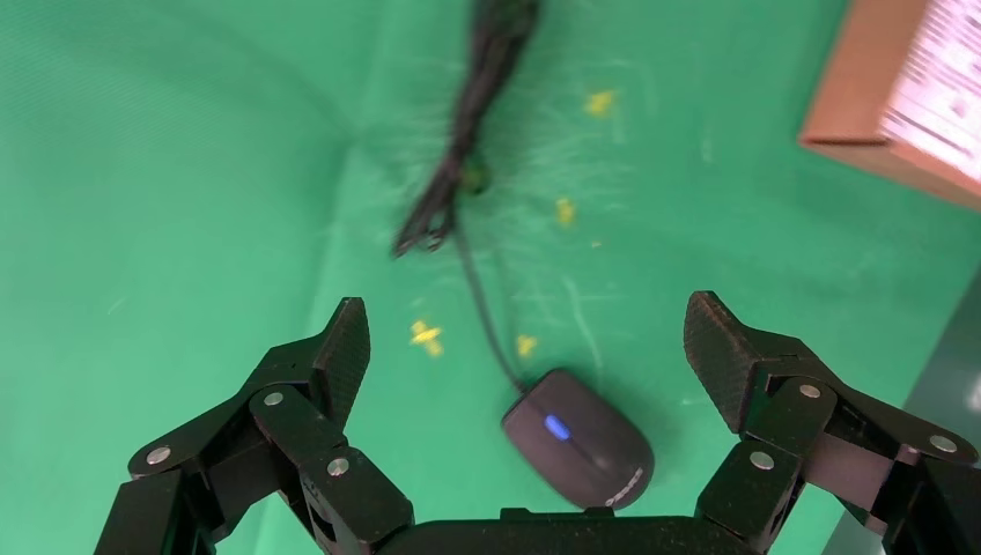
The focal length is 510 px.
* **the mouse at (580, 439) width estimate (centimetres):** 5.9
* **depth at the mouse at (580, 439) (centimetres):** 29.2
